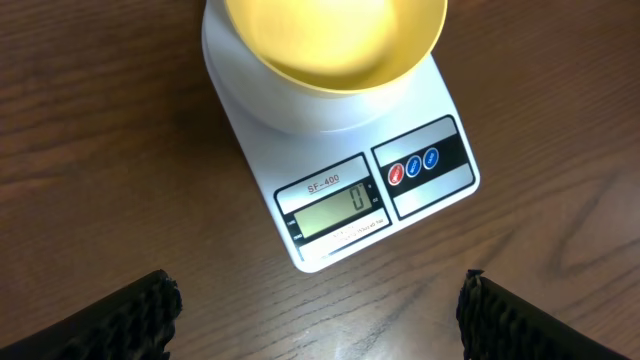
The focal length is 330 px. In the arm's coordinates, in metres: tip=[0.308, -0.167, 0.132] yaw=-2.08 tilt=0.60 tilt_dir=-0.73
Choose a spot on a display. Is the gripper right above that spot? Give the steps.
Display: pixel (330, 208)
Where the gripper would land: (292, 253)
Gap right in the picture ≈ 0.024 m
Gap up in the picture ≈ 0.031 m
Picture right, in the arm's axes = (cos(yaw), sin(yaw)) = (cos(-2.08), sin(-2.08)) = (-0.487, -0.873)
Picture up, in the arm's axes = (-sin(yaw), cos(yaw)) = (0.873, -0.487)
Move = gap right × picture right + gap up × picture up = 0.024 × (-0.487, -0.873) + 0.031 × (0.873, -0.487) = (0.015, -0.036) m
New position = tip + move = (0.308, -0.167) + (0.015, -0.036) = (0.323, -0.203) m
Distance to move = √(0.015² + (-0.036)²) = 0.039 m
Lined up (within 0.02 m)? 0.039 ≥ 0.02, so no
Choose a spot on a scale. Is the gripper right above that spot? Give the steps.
Scale: pixel (245, 119)
Where the gripper would land: (292, 253)
Gap right in the picture ≈ -0.035 m
Gap up in the picture ≈ 0.087 m
Picture right, in the arm's axes = (cos(yaw), sin(yaw)) = (cos(-2.08), sin(-2.08)) = (-0.487, -0.873)
Picture up, in the arm's axes = (-sin(yaw), cos(yaw)) = (0.873, -0.487)
Move = gap right × picture right + gap up × picture up = -0.035 × (-0.487, -0.873) + 0.087 × (0.873, -0.487) = (0.093, -0.012) m
New position = tip + move = (0.308, -0.167) + (0.093, -0.012) = (0.401, -0.179) m
Distance to move = √(0.093² + (-0.012)²) = 0.094 m
Lined up (within 0.02 m)? 0.094 ≥ 0.02, so no
